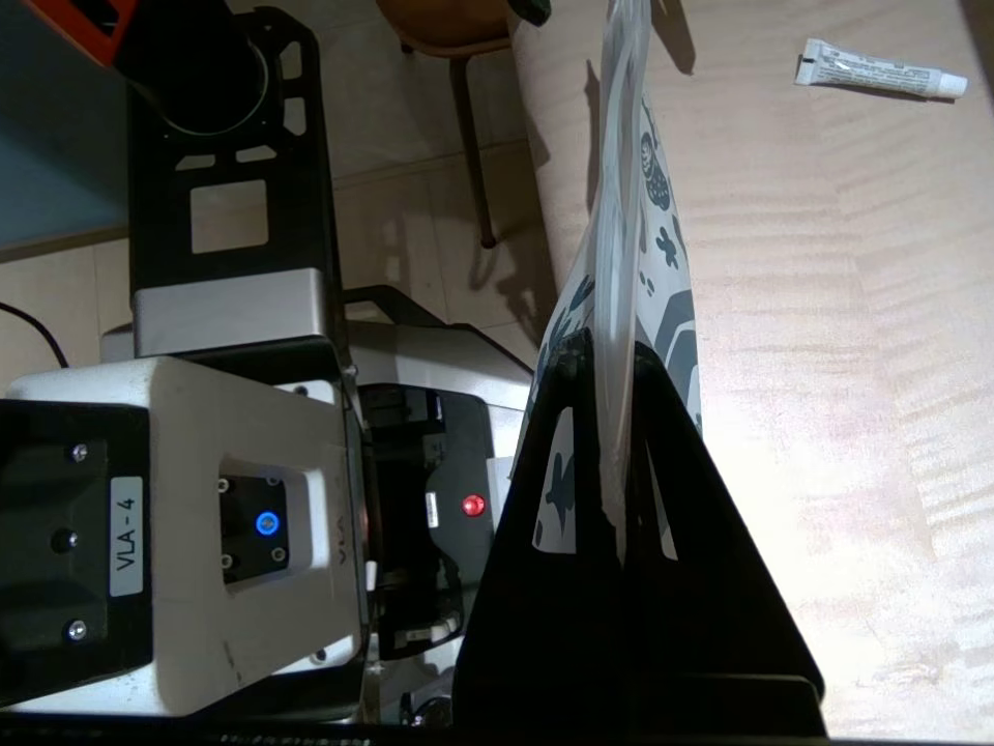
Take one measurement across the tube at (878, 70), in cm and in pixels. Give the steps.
Physical span ≈ 7.6 cm
Edge pixels: (798, 61), (967, 80)
Span in pixels = √((967 - 798)² + (80 - 61)²) = 170 px
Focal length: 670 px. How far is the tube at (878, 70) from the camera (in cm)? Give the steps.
Depth = focal length × physical span / span in pixels = 670 × 7.6 / 170 = 30.0 cm
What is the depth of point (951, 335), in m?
0.295
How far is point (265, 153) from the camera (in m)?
0.525
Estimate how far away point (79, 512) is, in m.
0.226
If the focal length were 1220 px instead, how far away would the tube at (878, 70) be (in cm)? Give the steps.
Depth = focal length × physical span / span in pixels = 1220 × 7.6 / 170 = 54.5 cm
